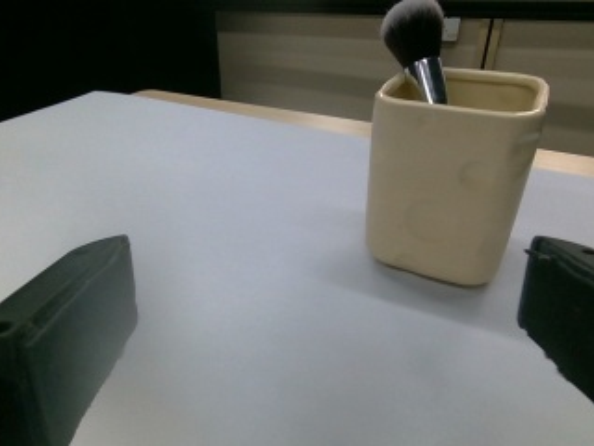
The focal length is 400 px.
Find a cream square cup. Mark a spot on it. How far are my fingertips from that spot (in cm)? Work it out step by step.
Where the fingertips would meet: at (322, 245), depth: about 11.2 cm
Cream square cup: at (451, 173), depth: about 20.3 cm
Forward = object depth - fingertip depth = 20.3 - 11.2 = 9.1 cm
Right of the fingertips: about 7.3 cm
Down from the fingertips: about -3.1 cm
Straight-line distance = sqrt(forward^2 + right^2 + down^2) = sqrt(9.1^2 + 7.3^2 + (-3.1)^2) = 12.1 cm
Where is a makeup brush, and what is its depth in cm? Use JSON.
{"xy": [418, 43], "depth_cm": 23.1}
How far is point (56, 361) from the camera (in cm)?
6.3
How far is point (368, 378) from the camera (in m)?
0.195
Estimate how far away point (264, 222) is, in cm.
31.3
